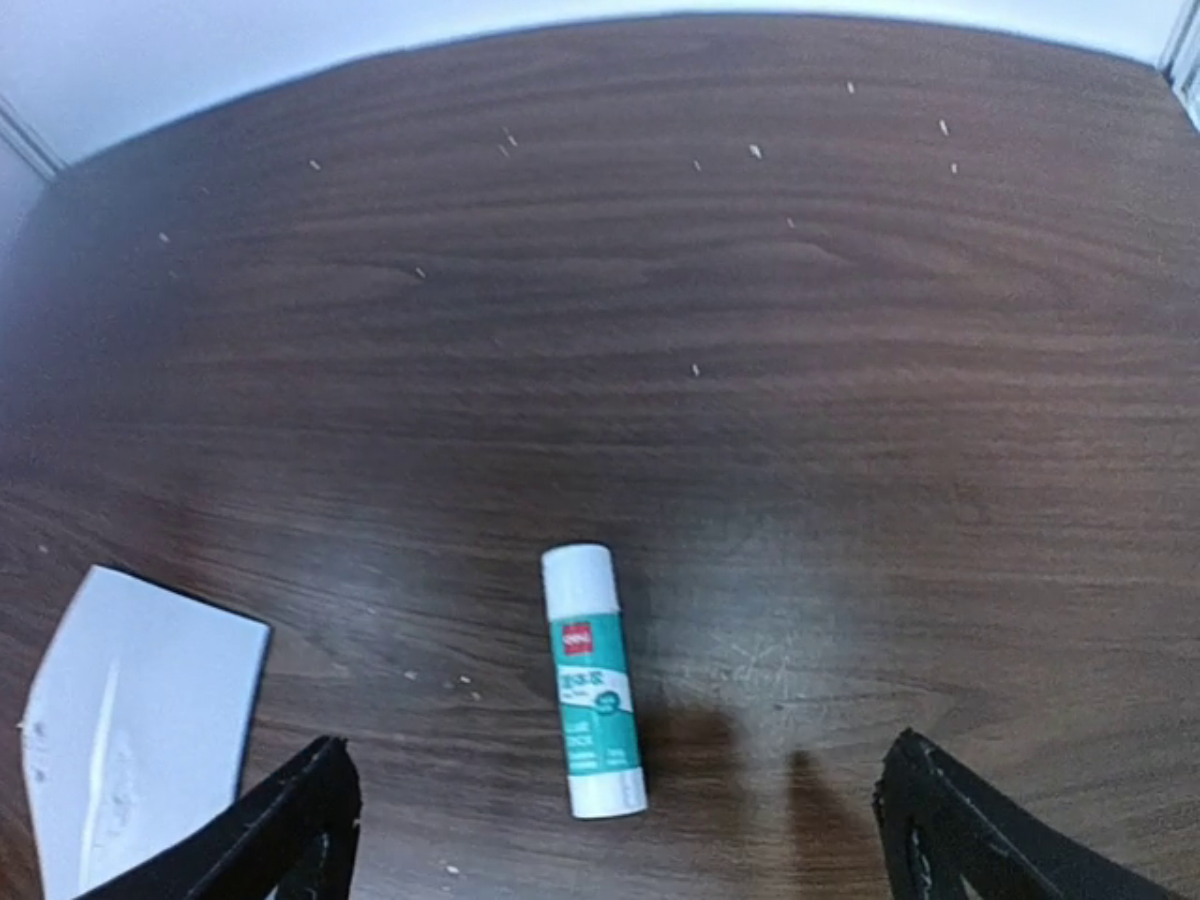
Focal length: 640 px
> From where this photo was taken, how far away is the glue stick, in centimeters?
18.7
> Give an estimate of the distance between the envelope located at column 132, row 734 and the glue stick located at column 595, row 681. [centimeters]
23.2
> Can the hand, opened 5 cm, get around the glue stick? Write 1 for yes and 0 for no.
1
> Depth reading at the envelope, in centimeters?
21.9
